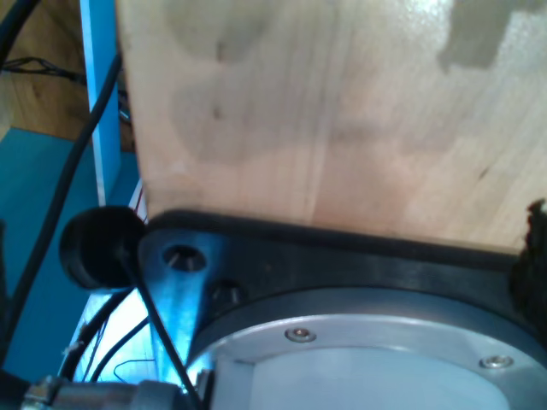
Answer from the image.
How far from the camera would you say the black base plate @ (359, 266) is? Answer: About 5.1 inches
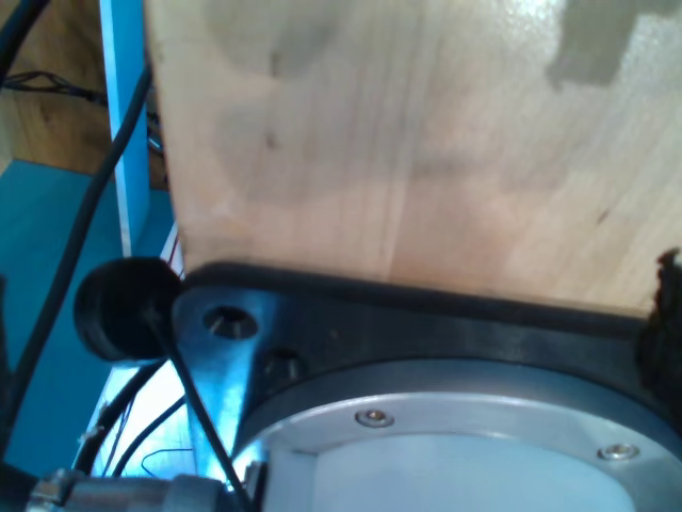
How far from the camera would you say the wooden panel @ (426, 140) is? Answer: About 4.0 inches
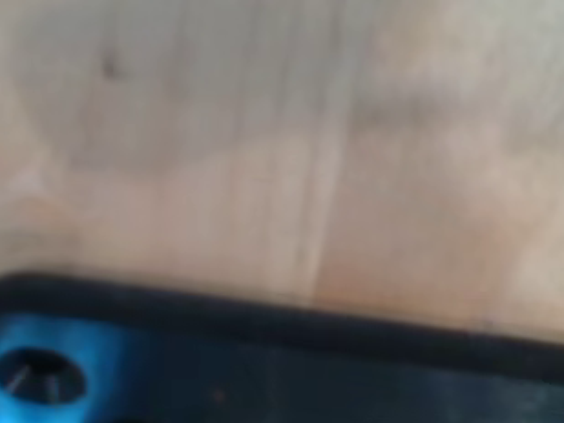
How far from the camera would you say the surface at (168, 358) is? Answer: About 5.0 inches
